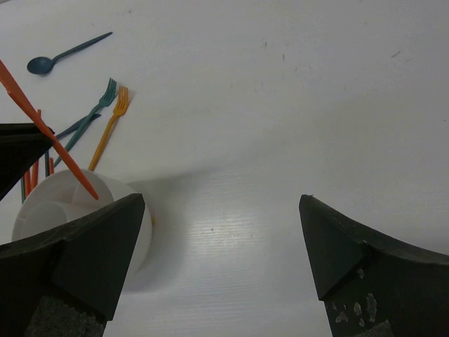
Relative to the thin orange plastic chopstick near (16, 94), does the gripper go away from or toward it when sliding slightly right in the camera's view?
away from
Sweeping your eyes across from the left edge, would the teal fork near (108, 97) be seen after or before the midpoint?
before
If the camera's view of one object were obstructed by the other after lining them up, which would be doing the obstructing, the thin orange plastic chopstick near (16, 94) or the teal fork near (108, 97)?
the thin orange plastic chopstick
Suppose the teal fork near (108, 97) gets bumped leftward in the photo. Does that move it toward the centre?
no
